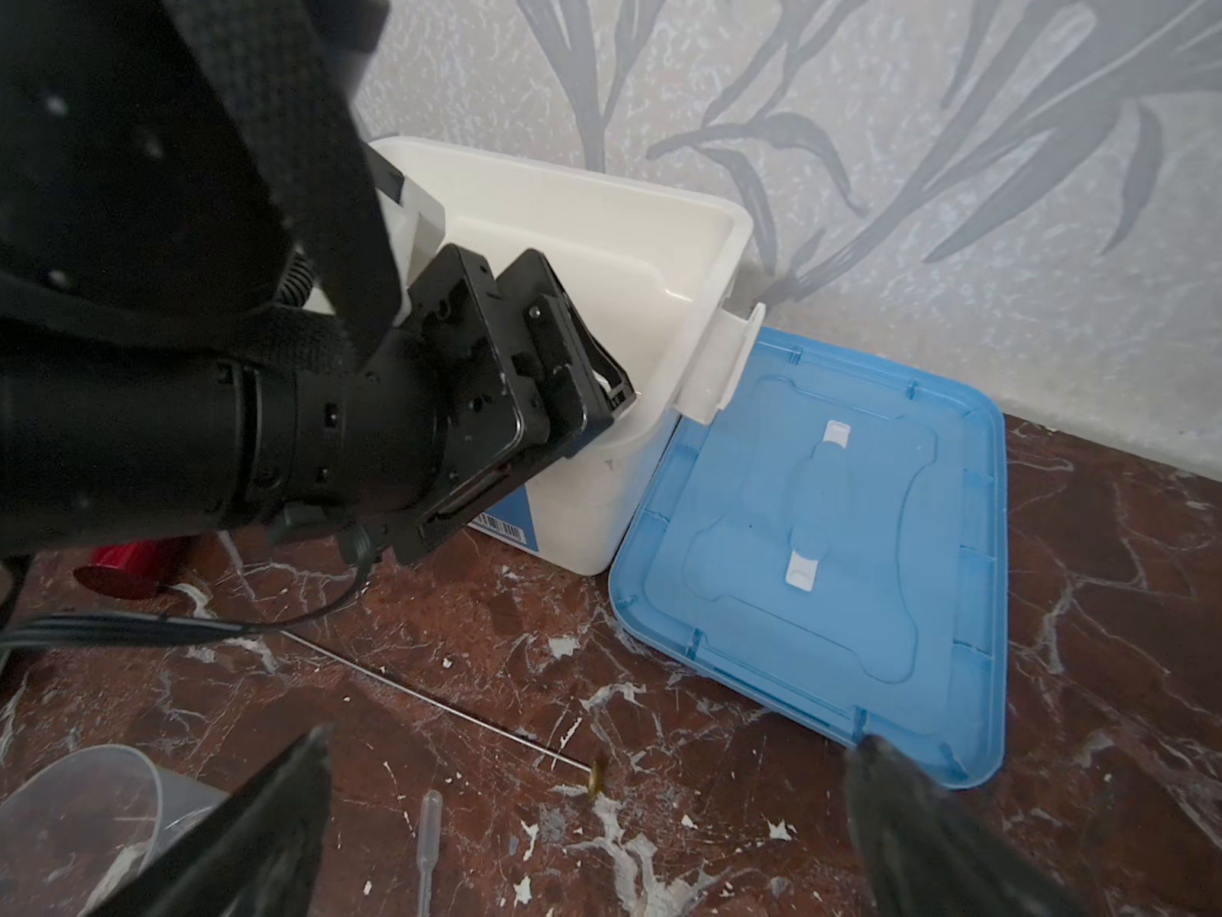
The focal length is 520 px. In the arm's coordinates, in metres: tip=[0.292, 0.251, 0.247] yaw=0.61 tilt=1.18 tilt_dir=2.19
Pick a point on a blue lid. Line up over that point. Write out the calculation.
Blue lid: pixel (812, 565)
Spot straight below the gripper: (595, 877)
Offset right in the picture: about 0.162 m
Offset up in the picture: about 0.167 m
Picture right, in the arm's axes = (cos(yaw), sin(yaw)) = (cos(0.61), sin(0.61)) = (0.820, 0.573)
Picture up, in the arm's axes = (-sin(yaw), cos(yaw)) = (-0.573, 0.820)
Move = offset right * picture right + offset up * picture up = 0.162 * (0.820, 0.573) + 0.167 * (-0.573, 0.820) = (0.037, 0.230) m
Target = tip + move = (0.292, 0.251) + (0.037, 0.230) = (0.329, 0.481) m
Distance to move = sqrt(0.037^2 + 0.230^2) = 0.233 m
Lined up before the move (within 0.02 m)? 0.233 >= 0.02, so no
